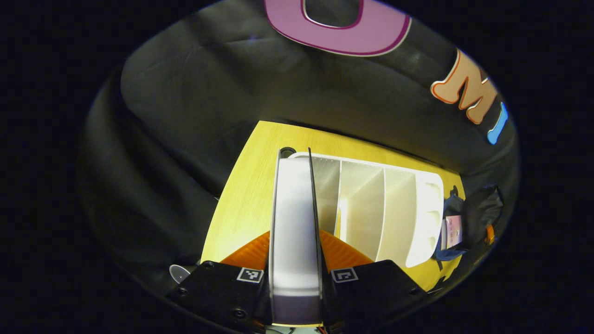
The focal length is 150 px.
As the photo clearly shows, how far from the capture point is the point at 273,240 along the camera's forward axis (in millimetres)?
106

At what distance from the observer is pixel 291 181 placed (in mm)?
157

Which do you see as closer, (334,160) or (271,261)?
(271,261)

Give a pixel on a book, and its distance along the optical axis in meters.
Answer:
[295,218], 0.122 meters

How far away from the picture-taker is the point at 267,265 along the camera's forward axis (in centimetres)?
8.2

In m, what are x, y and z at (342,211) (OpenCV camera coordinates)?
(0.108, 0.109, 0.322)

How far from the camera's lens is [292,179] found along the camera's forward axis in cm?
15.8

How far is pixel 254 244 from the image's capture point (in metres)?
0.109

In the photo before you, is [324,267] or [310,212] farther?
[310,212]

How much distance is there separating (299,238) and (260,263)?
0.039m

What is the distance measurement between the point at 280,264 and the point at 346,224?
0.814ft

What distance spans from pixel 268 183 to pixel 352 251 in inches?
10.77

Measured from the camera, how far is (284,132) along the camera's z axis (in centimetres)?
42.1

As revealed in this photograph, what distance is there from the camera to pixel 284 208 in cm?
13.0

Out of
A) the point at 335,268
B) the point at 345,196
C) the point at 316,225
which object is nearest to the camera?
the point at 335,268

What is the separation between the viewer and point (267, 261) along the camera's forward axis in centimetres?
8.6

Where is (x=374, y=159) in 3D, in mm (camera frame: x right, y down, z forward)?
(241, -38, 410)

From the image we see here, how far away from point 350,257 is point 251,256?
74 millimetres
